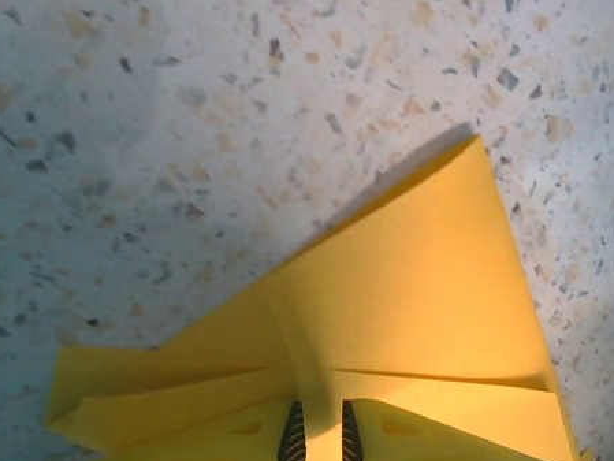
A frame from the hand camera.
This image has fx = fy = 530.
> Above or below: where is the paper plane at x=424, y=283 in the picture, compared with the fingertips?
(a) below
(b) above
(b)
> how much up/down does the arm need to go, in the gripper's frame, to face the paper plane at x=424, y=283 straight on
Up 2.0 centimeters.
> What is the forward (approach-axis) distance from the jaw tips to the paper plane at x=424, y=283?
1.5 centimeters.
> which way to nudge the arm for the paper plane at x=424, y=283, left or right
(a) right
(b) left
(a)
